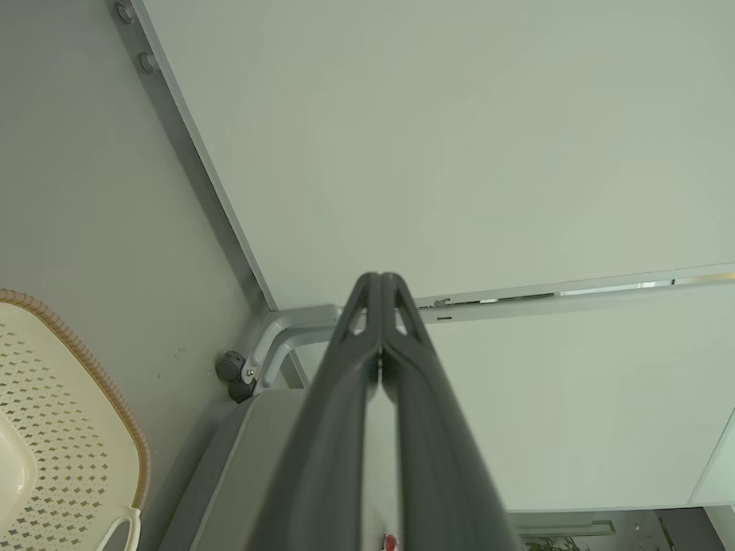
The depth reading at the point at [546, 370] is 1.015 m.
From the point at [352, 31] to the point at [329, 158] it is 0.220 m.
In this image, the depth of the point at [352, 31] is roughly 0.612 m.
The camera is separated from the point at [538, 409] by 1.107 m.
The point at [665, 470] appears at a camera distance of 1.222 m.
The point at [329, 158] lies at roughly 0.742 m from the camera.
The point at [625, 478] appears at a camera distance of 1.265 m.
